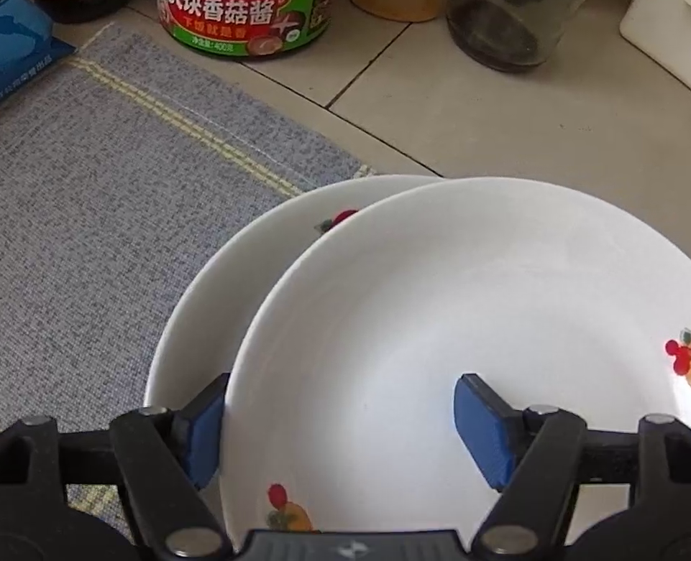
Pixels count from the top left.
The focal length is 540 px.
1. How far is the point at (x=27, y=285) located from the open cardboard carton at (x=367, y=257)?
Open cardboard carton not visible
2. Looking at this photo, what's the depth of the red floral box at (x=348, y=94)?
Not in the image
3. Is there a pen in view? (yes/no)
No
